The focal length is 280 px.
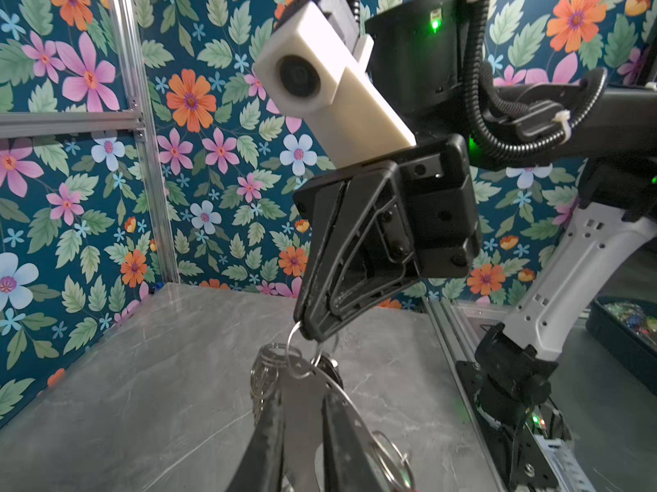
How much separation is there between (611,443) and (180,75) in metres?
1.02

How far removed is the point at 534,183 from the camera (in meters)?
0.65

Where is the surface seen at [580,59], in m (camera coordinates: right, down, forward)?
(0.463, -0.323, 0.559)

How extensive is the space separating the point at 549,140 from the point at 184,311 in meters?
0.70

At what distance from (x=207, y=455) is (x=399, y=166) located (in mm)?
445

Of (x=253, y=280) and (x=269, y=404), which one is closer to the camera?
(x=269, y=404)

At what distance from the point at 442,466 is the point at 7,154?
778 mm

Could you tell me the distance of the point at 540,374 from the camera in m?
0.40

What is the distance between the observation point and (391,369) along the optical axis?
551 mm

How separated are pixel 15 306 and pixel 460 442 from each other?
734 millimetres

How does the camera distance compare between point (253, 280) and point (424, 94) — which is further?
point (253, 280)

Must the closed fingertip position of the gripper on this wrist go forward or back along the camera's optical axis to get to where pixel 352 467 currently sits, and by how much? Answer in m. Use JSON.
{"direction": "back", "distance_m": 0.036}

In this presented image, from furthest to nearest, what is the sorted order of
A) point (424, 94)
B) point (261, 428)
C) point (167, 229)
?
point (167, 229)
point (424, 94)
point (261, 428)

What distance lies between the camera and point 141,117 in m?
0.61

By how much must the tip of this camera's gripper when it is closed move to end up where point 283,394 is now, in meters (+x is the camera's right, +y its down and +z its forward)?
(-0.011, 0.009, 0.026)

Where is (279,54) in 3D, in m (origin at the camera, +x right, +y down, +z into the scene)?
(-0.022, -0.077, 0.117)

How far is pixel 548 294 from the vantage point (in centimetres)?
38.6

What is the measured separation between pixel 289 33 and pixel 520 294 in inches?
33.52

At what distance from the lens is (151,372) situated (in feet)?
1.58

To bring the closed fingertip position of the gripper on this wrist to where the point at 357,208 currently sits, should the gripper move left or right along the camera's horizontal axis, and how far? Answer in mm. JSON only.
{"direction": "right", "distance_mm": 22}

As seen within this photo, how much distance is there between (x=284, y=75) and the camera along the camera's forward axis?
0.13 metres

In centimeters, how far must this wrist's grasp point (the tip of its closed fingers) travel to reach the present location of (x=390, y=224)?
9.5

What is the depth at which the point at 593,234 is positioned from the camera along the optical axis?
36.0 cm

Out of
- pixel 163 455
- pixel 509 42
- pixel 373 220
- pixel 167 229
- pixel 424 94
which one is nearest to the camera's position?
pixel 373 220

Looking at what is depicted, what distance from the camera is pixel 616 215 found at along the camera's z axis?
34.6cm

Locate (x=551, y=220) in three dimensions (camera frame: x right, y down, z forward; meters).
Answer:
(0.507, -0.054, 0.680)
